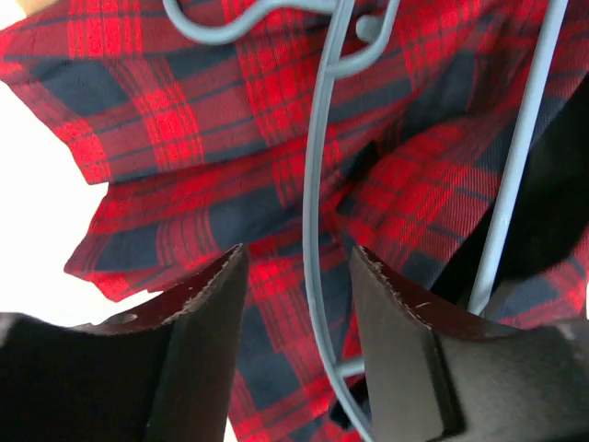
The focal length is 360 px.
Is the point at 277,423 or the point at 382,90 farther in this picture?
the point at 277,423

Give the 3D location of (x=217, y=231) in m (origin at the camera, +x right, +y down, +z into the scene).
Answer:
(-0.051, 0.005, 0.247)

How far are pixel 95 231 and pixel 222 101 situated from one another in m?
0.138

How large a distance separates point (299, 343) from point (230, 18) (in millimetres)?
247

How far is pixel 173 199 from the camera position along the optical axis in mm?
262

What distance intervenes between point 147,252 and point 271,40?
0.535 feet

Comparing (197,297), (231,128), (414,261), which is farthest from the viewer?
(231,128)

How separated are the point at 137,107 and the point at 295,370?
245 millimetres

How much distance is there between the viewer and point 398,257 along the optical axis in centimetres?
18.0

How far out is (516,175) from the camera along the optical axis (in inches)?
6.25

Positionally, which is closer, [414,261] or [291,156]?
[414,261]

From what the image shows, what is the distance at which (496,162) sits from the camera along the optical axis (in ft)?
0.548

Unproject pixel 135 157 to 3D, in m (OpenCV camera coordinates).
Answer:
(-0.113, -0.049, 0.258)

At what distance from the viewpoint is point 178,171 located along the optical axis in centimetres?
27.4

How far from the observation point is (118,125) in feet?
0.813

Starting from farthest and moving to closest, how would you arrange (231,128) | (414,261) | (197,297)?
(231,128) → (414,261) → (197,297)

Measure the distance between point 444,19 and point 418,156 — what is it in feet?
0.244

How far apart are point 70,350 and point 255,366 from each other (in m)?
0.289

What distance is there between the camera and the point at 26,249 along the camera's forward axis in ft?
0.972

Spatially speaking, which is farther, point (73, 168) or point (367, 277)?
point (73, 168)

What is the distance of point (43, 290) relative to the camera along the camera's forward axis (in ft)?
0.986

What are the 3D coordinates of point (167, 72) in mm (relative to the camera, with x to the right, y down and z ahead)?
(-78, -95, 221)

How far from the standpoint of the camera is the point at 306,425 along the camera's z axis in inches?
12.35
